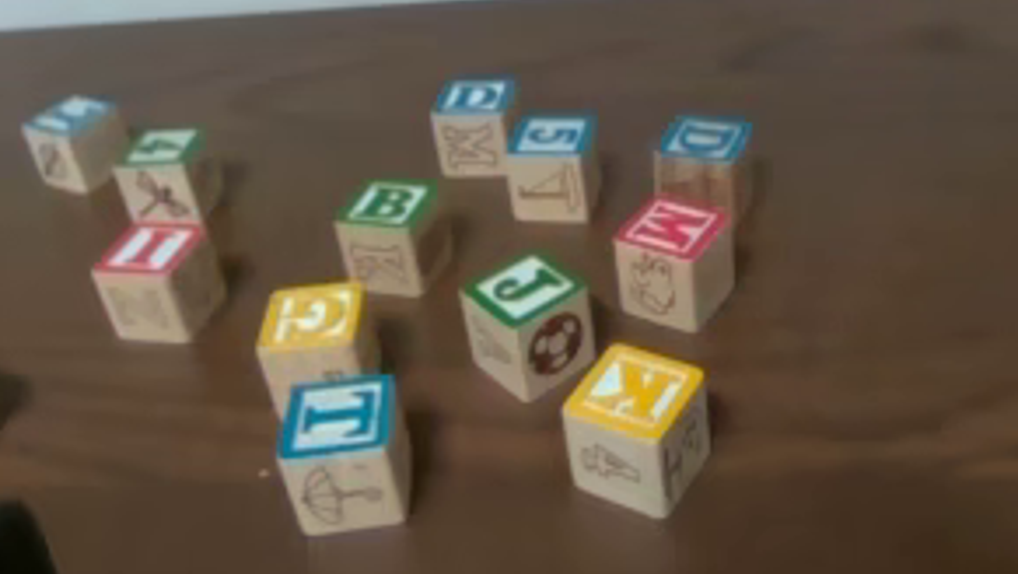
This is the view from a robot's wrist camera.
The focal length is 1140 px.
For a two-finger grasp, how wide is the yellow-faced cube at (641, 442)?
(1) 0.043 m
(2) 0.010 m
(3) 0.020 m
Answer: (1)
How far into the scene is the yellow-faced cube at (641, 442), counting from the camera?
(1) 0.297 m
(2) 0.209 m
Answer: (1)
